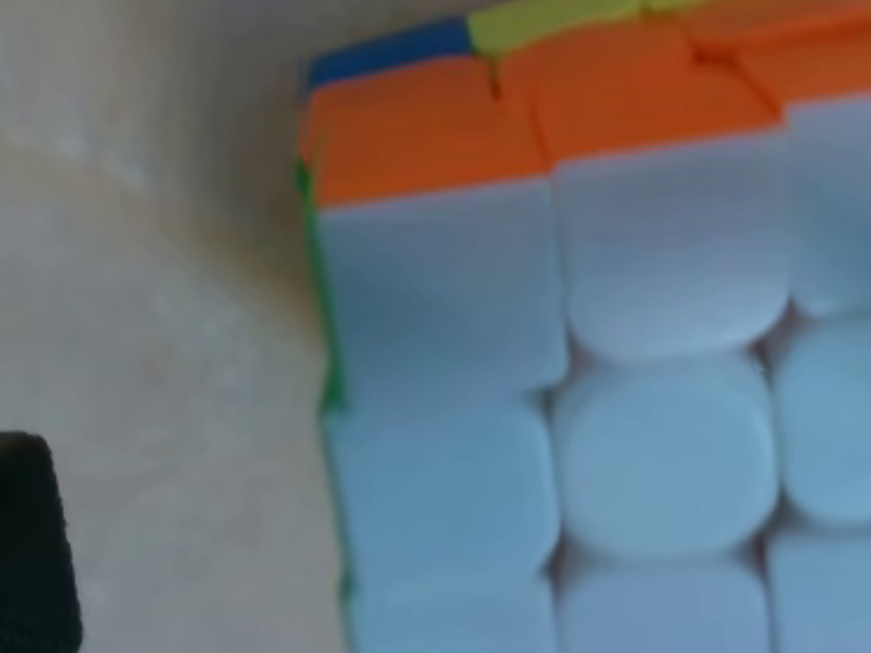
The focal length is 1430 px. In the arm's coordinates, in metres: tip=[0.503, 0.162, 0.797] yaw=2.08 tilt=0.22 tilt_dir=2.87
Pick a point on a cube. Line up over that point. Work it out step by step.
Cube: at (663, 398)
Going straight down, the gripper lands at: (654, 519)
Error right in the picture ≈ 0.000 m
Error up in the picture ≈ 0.014 m
Picture right, in the arm's axes = (cos(yaw), sin(yaw)) = (cos(2.08), sin(2.08)) = (-0.487, 0.873)
Picture up, in the arm's axes = (-sin(yaw), cos(yaw)) = (-0.873, -0.487)
Move = error right * picture right + error up * picture up = 0.000 * (-0.487, 0.873) + 0.014 * (-0.873, -0.487) = (-0.012, -0.007) m
Goal = tip + move = (0.503, 0.162) + (-0.012, -0.007) = (0.491, 0.155) m
Length of the move = sqrt((-0.012)^2 + (-0.007)^2) = 0.014 m
Already lined up (within 0.02 m)? 0.014 < 0.02, so yes
